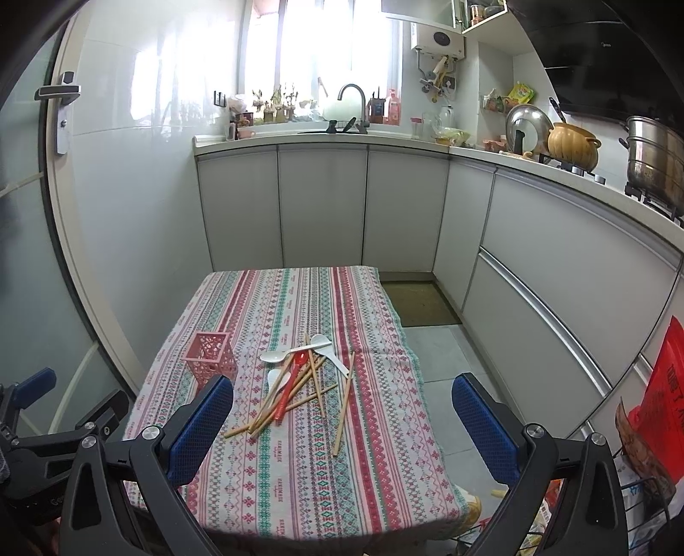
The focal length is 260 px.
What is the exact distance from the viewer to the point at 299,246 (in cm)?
129.9

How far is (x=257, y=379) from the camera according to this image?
509 millimetres

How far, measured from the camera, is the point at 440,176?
1.135m

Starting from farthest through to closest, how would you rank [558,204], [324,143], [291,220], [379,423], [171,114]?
[291,220] → [324,143] → [171,114] → [558,204] → [379,423]

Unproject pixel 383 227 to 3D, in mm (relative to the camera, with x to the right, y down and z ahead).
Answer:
(198, -365, 1277)

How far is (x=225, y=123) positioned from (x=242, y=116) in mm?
140

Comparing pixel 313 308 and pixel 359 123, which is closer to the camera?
pixel 313 308

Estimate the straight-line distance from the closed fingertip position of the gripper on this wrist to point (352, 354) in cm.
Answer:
44.9

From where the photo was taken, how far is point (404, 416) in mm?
450

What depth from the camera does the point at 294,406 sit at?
460mm

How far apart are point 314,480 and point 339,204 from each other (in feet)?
3.694

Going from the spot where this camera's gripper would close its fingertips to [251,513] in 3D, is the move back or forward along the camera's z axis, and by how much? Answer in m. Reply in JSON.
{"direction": "forward", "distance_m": 0.153}

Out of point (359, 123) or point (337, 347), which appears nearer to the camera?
point (337, 347)

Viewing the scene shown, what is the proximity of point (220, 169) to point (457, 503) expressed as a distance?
141.5cm

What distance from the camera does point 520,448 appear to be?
6.1cm

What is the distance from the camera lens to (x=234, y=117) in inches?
51.03

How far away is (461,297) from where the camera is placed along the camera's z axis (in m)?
1.125

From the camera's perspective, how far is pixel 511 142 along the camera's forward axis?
0.985 m

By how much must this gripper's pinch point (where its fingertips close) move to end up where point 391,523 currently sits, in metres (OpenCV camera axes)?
(0.071, 0.295, 0.154)

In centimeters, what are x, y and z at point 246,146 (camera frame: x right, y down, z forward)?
(-43.3, -69.0, 97.6)

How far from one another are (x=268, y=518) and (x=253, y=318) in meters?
0.504

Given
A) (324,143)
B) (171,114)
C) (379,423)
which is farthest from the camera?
(324,143)

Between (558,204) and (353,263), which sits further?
(353,263)

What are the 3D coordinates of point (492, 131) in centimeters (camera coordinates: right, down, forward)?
(90.9, -103.5, 116.9)

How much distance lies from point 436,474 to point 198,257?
1.271m

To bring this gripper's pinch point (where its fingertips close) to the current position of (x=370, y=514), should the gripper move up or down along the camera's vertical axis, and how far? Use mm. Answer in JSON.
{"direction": "down", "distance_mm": 284}

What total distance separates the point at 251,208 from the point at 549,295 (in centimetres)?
125.6
